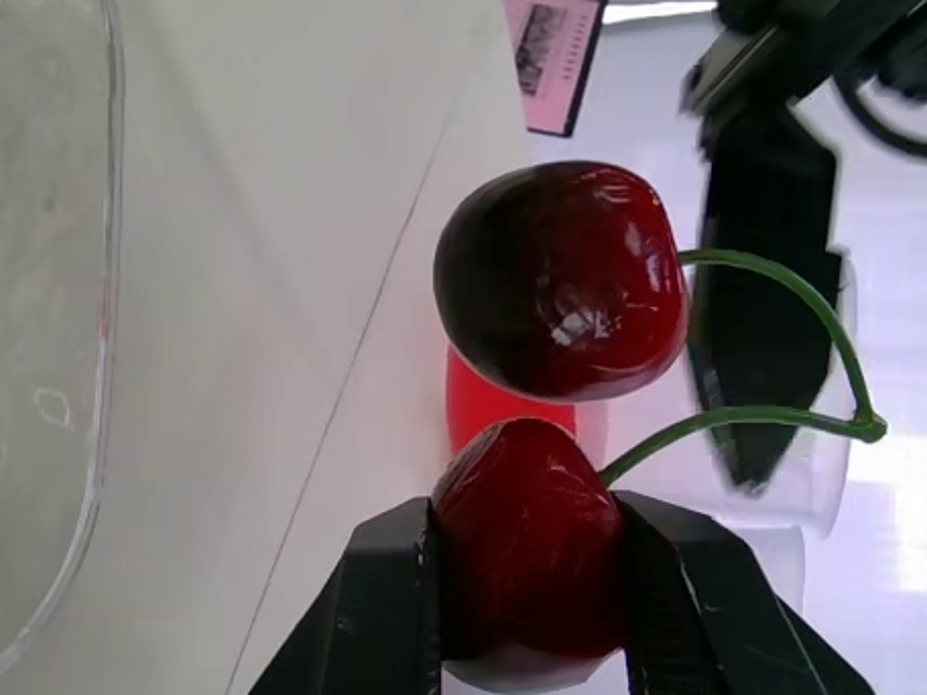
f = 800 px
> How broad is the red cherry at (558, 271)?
30 mm.
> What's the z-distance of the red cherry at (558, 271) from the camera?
92 mm.
